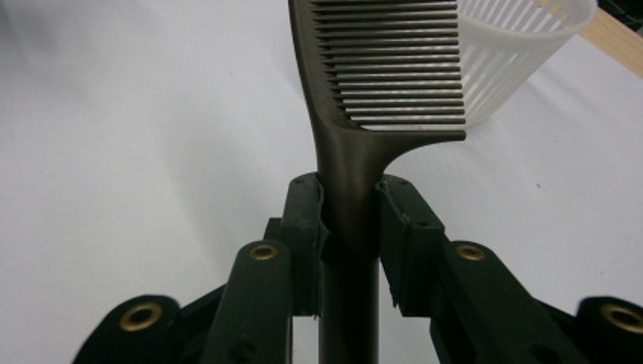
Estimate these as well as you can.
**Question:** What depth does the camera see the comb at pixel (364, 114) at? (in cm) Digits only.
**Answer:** 9.5

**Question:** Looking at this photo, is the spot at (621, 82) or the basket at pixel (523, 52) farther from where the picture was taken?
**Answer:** spot at (621, 82)

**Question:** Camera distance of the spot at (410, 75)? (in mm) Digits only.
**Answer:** 93

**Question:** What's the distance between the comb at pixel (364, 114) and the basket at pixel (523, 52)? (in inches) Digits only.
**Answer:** 4.9

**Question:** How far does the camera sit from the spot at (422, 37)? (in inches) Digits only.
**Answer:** 3.6

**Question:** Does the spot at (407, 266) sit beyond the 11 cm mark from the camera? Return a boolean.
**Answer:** False

